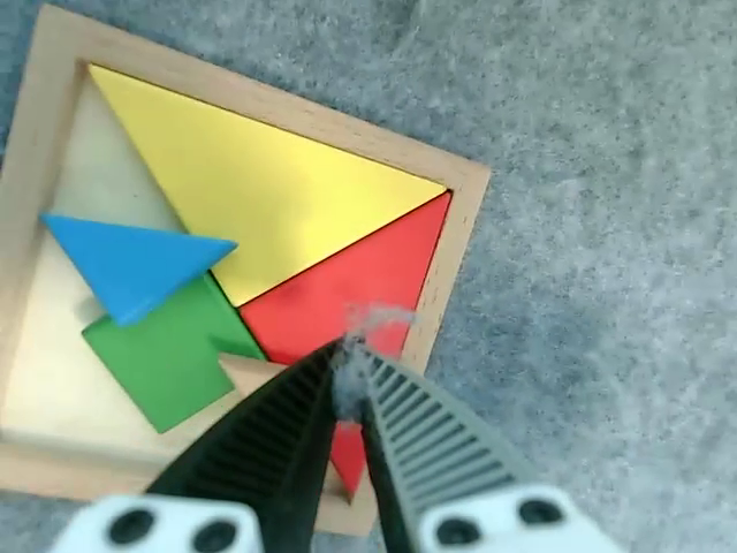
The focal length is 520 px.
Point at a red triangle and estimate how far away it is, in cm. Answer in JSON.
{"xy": [380, 270], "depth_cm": 15.1}
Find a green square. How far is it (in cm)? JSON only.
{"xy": [162, 357], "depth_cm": 13.9}
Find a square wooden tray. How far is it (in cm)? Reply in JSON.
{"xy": [44, 463], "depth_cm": 13.9}
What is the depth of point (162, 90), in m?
0.130
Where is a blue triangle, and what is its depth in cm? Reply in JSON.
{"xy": [134, 267], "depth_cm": 12.9}
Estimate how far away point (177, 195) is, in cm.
13.4
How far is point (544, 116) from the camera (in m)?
0.163
